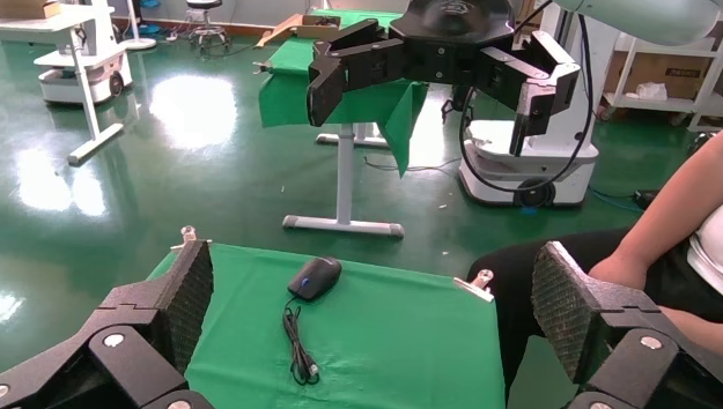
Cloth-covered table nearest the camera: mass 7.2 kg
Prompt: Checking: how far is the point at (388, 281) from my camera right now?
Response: 91 centimetres or so.

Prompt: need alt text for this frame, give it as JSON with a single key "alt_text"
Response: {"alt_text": "Wrist camera view of a black wired mouse with a bundled cable on a green cloth, with robot grippers around it and a person seated at the right."}

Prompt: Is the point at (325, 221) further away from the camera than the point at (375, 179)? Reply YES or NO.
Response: NO.

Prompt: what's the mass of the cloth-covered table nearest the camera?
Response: The nearest cloth-covered table has a mass of 7.2 kg.

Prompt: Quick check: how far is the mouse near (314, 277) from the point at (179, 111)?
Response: Somewhere around 318 centimetres.

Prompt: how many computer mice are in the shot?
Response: just one

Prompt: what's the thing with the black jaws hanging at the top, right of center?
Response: a robot gripper

